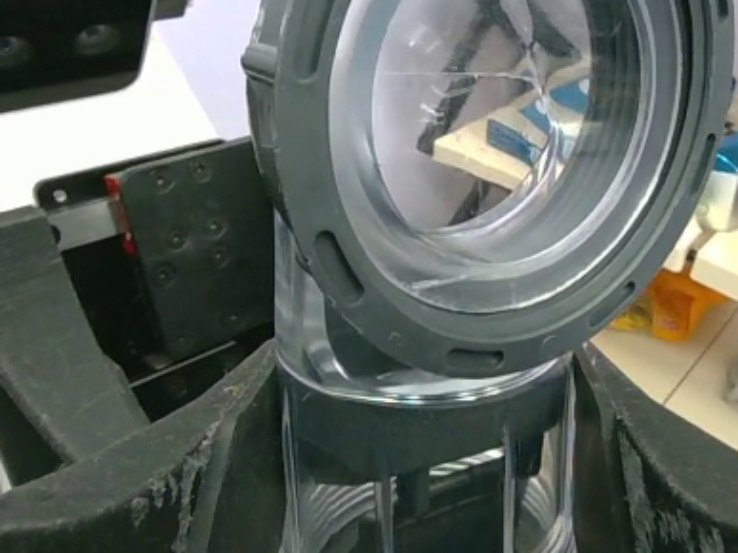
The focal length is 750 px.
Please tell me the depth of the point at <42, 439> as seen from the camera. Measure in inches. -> 6.4 in
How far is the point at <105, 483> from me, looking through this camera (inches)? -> 3.4 in
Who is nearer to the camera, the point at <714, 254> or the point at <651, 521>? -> the point at <651, 521>
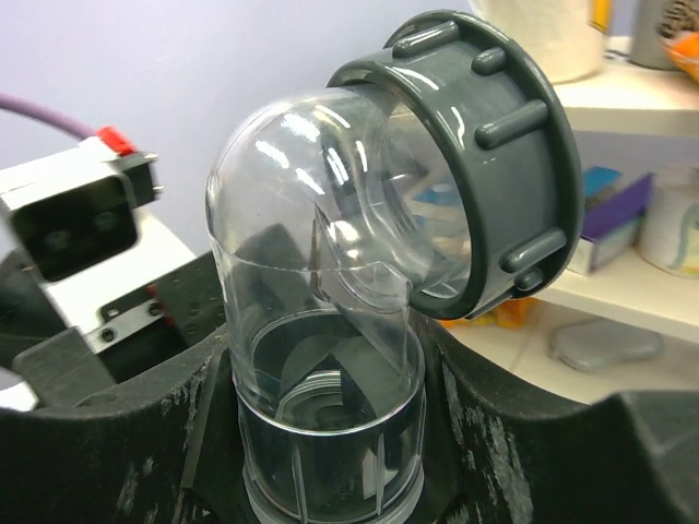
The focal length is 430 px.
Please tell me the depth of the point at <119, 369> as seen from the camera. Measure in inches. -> 6.7 in
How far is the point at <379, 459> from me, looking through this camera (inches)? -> 3.9 in
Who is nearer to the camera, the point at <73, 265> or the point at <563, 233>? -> the point at <563, 233>
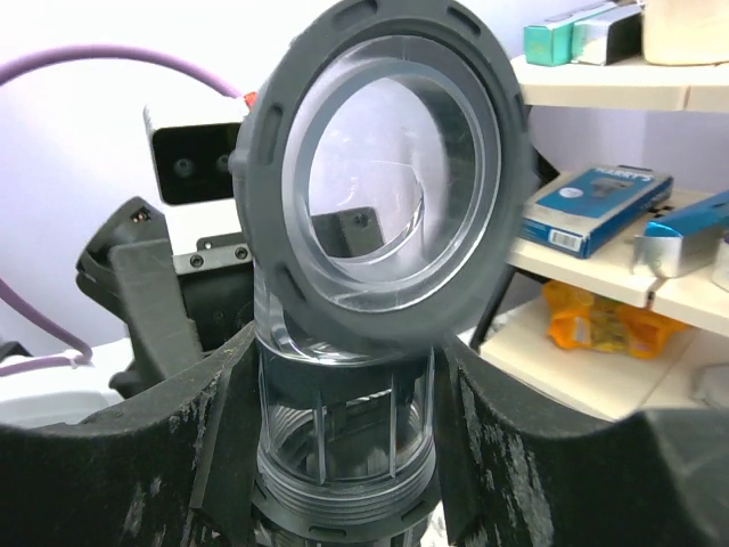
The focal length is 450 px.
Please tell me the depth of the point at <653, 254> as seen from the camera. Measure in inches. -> 17.9 in
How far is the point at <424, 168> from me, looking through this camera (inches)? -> 3.9 in
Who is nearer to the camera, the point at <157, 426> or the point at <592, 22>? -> the point at <157, 426>
